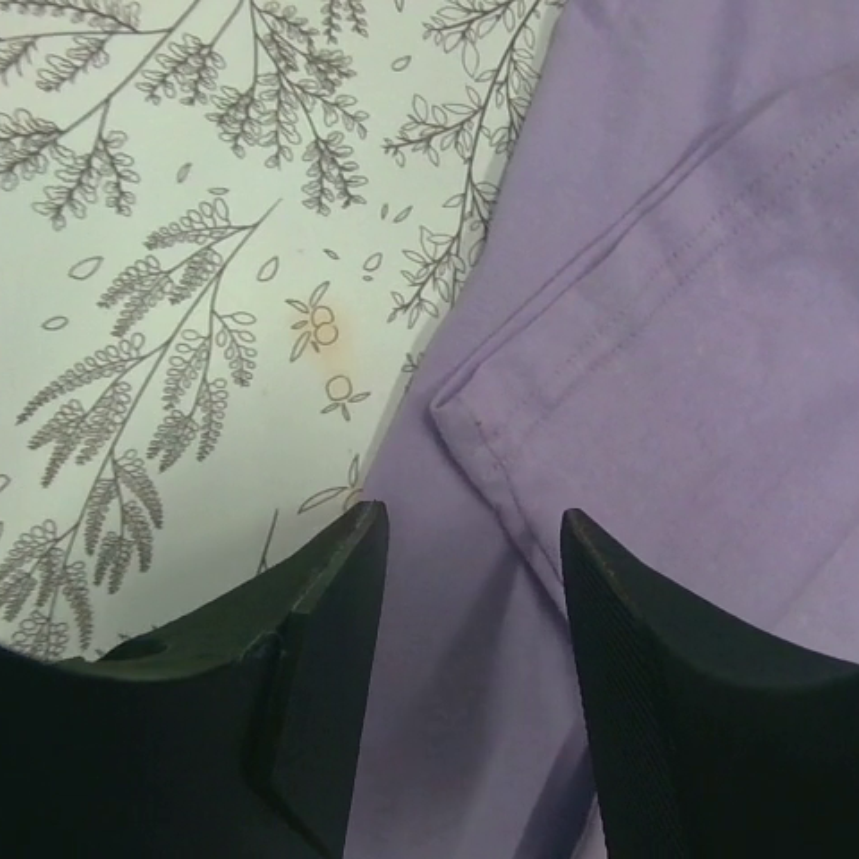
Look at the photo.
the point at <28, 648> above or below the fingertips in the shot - below
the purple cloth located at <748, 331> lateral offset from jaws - right 7.7cm
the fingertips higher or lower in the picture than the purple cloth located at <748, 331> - lower
